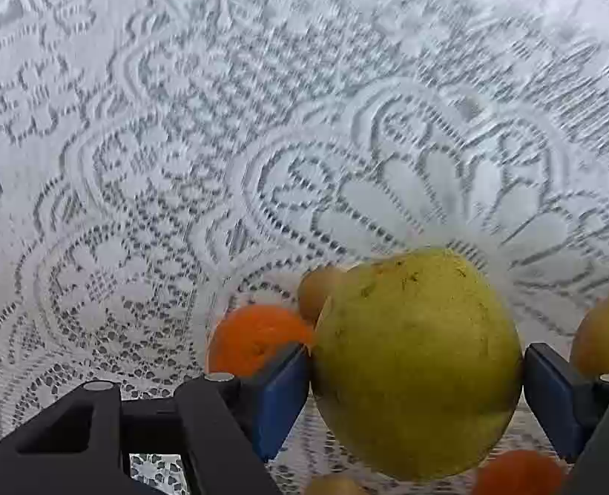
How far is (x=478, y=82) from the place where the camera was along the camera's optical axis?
0.328 m

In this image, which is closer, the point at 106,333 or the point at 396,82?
the point at 106,333

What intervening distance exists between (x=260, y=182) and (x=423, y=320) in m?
0.175

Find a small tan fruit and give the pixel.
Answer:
[320, 289]

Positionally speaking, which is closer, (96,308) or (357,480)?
(357,480)

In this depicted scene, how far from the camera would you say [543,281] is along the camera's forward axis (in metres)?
0.271

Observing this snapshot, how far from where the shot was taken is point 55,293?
10.21 inches

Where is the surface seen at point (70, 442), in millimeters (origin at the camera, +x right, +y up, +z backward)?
(-43, -34, -89)

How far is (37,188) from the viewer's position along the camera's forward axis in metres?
0.282

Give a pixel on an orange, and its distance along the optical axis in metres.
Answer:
[252,339], 0.217 metres

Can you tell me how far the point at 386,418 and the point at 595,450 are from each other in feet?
0.214

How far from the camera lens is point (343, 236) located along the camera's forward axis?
0.278 m

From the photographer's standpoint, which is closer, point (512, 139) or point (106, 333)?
point (106, 333)

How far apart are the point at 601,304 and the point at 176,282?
0.190 meters

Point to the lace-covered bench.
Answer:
(196, 83)

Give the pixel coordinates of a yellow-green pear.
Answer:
[417, 365]

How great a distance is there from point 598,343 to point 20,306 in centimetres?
25.7

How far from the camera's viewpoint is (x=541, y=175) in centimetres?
30.0

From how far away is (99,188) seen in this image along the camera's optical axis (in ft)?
0.927

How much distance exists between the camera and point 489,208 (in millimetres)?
289

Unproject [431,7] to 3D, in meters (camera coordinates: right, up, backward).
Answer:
(0.084, 0.168, -0.355)
